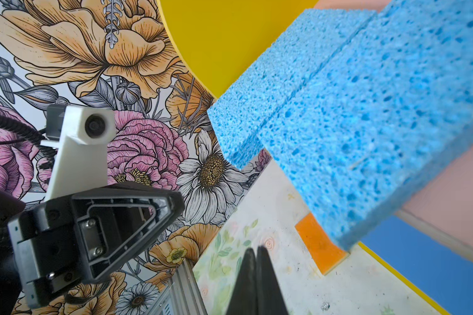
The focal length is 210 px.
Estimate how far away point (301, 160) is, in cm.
10.5
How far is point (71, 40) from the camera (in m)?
0.422
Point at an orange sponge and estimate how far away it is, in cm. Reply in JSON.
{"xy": [327, 253], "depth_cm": 44.1}
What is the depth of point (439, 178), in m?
0.073
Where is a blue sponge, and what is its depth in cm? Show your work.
Location: (314, 38)
Edges: (219, 145), (347, 10)
Apparent size = √((347 − 219)² + (145 − 10)²) = 186 px
Physical size ≈ 12.3 cm
Depth = focal length × physical size ÷ apparent size = 210 × 12.3 ÷ 186 = 13.9 cm
